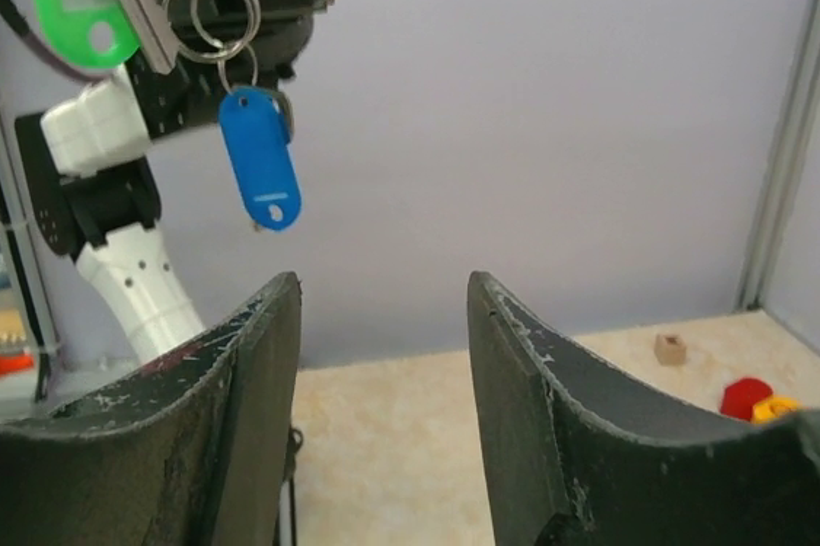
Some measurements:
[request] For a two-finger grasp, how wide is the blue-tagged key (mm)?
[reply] 19
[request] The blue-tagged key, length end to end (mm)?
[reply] 47
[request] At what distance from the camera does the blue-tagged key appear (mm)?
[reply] 202
